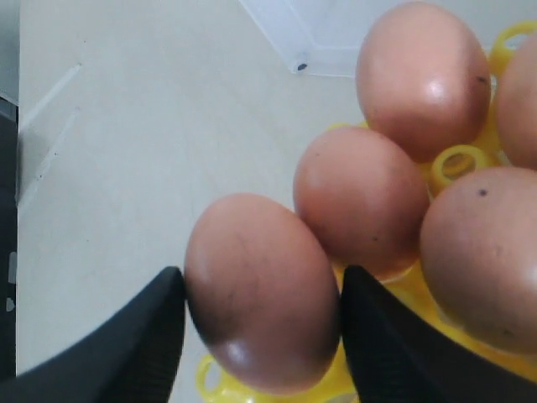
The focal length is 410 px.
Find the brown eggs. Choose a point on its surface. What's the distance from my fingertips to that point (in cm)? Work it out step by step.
Where the fingertips would meet: at (265, 294), depth: about 12.0 cm
Brown eggs: at (362, 197), depth: about 12.0 cm
Forward = object depth - fingertip depth = 12.0 - 12.0 = 0.0 cm
Right of the fingertips: about 2.8 cm
Down from the fingertips: about -2.8 cm
Total distance = sqrt(forward^2 + right^2 + down^2) = sqrt(0.0^2 + 2.8^2 + (-2.8)^2) = 4.0 cm
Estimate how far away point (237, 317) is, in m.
0.098
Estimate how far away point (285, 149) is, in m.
0.237
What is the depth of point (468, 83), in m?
0.130
